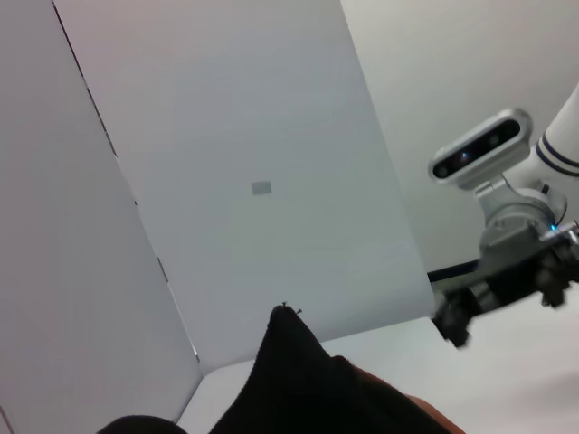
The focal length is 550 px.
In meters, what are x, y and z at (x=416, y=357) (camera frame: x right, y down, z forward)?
(0.183, 0.190, 0.761)

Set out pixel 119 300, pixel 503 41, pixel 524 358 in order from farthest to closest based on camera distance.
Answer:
pixel 503 41 → pixel 119 300 → pixel 524 358

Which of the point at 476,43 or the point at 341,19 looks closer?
the point at 341,19

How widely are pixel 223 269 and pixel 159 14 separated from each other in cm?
41.7

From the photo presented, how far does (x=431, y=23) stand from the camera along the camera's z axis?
210.0 centimetres

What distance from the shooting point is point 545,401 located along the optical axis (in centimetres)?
58.2

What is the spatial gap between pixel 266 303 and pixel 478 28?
1.627m

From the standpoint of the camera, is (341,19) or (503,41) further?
(503,41)

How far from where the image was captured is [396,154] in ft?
7.304

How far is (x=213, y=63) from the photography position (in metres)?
0.859

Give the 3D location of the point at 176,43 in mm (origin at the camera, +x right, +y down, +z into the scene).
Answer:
(-165, -273, 859)

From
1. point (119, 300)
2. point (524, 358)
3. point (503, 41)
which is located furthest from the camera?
point (503, 41)

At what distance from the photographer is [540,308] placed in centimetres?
77.1

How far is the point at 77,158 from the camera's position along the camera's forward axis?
0.791 meters

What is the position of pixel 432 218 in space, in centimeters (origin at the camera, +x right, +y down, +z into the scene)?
(61.4, -0.5, 227.3)

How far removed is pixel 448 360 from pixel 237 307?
366 millimetres

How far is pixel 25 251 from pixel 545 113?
203.4cm

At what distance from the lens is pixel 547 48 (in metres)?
2.073

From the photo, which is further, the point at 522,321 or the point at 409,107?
the point at 409,107

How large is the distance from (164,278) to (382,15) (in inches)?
61.98

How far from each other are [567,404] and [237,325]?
53.1 centimetres

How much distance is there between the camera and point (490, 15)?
81.60 inches

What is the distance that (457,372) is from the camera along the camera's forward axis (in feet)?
2.268
